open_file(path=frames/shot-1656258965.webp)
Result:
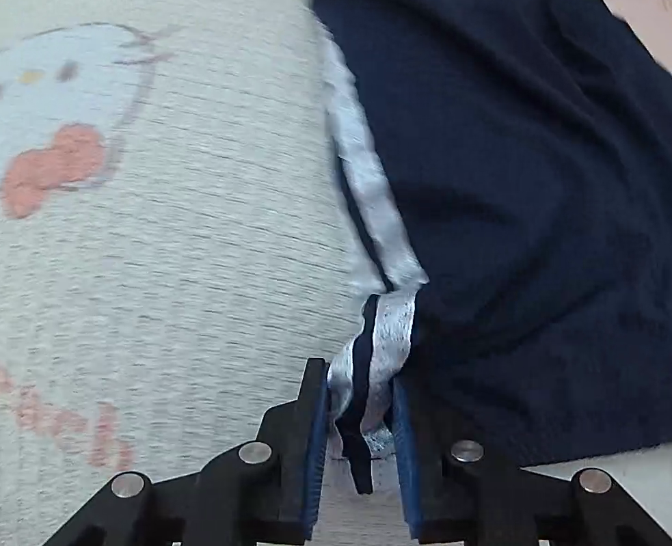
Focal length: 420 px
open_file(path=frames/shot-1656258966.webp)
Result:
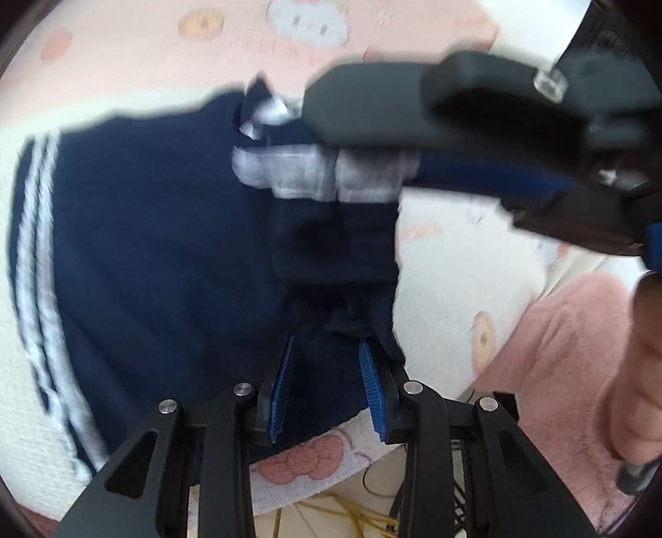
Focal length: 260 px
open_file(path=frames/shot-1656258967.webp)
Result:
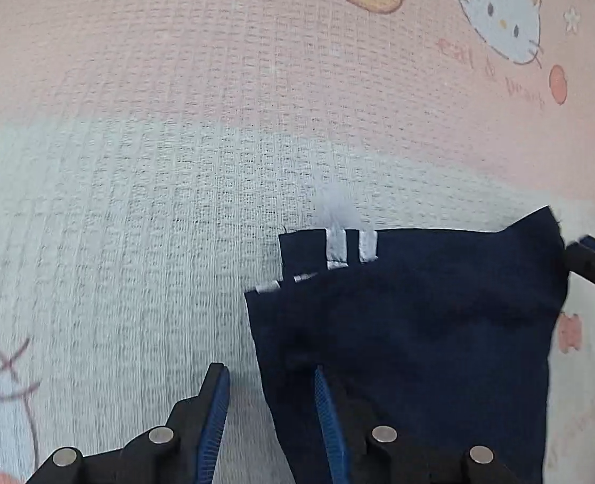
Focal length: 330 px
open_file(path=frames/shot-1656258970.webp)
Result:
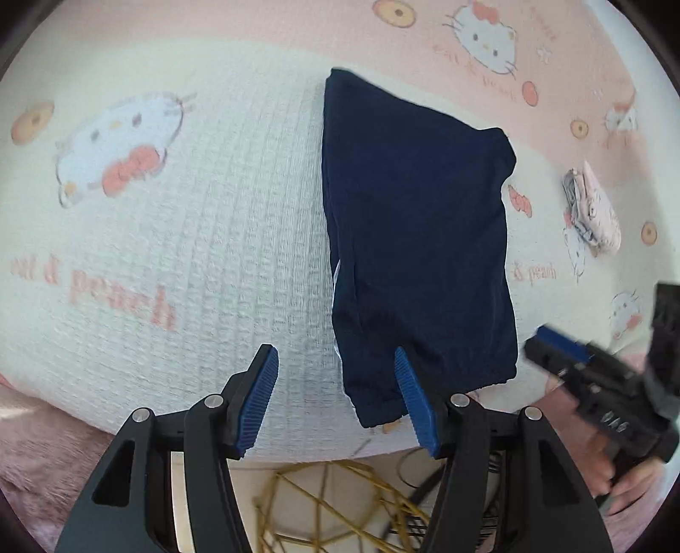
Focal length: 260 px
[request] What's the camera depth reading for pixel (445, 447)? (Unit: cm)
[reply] Pixel (445, 447) has a depth from the camera of 6.2 centimeters.
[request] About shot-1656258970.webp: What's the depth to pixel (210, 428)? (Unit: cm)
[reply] The camera's distance to pixel (210, 428) comes out to 6.4 centimeters.
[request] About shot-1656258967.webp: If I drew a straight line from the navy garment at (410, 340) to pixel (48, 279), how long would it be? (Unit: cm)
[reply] Taking depth into account, the navy garment at (410, 340) and pixel (48, 279) are 20.1 centimeters apart.
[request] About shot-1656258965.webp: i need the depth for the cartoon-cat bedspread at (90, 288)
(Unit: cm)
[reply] The cartoon-cat bedspread at (90, 288) is at a depth of 13.8 centimeters.
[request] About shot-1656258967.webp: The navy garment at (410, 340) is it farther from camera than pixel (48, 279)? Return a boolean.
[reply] True
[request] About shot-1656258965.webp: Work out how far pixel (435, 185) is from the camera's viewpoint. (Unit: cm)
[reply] Seen from the camera, pixel (435, 185) lies at a depth of 15.0 centimeters.
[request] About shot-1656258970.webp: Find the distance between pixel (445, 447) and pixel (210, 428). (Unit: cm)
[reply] The distance from pixel (445, 447) to pixel (210, 428) is 7.0 centimeters.
